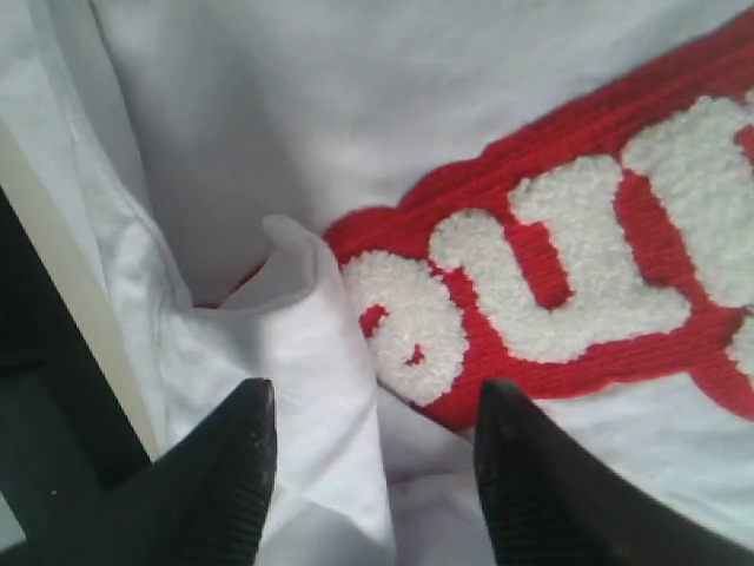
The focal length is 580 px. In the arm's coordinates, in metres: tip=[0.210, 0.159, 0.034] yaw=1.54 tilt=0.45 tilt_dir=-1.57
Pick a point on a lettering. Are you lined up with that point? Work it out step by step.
Lettering: pixel (554, 271)
Spot straight below the gripper: (448, 319)
Error right in the picture ≈ 0.025 m
Error up in the picture ≈ 0.018 m
Picture right, in the arm's axes = (cos(yaw), sin(yaw)) = (cos(1.54), sin(1.54)) = (0.031, 1.000)
Picture up, in the arm's axes = (-sin(yaw), cos(yaw)) = (-1.000, 0.031)
Move = error right × picture right + error up × picture up = 0.025 × (0.031, 1.000) + 0.018 × (-1.000, 0.031) = (-0.017, 0.026) m
New position = tip + move = (0.210, 0.159) + (-0.017, 0.026) = (0.193, 0.185) m
Length of the move = √((-0.017)² + 0.026²) = 0.031 m
Lined up (within 0.02 m)? 0.031 ≥ 0.02, so no
